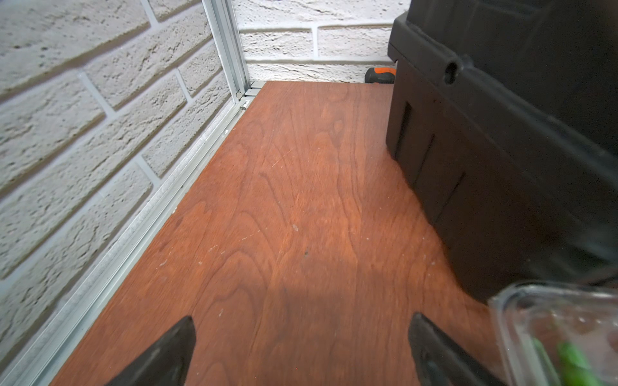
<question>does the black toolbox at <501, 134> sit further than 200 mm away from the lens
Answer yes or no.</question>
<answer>no</answer>
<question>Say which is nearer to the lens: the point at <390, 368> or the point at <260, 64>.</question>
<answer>point at <390, 368></answer>
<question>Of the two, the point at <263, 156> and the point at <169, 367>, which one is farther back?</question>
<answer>point at <263, 156></answer>
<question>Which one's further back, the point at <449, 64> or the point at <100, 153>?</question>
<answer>point at <100, 153></answer>
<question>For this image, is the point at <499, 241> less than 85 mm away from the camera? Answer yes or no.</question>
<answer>no</answer>
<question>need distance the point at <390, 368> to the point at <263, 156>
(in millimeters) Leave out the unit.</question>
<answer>237</answer>
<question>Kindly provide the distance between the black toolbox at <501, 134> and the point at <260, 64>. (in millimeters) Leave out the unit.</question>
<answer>423</answer>
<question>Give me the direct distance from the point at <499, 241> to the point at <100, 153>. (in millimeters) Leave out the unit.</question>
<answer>339</answer>
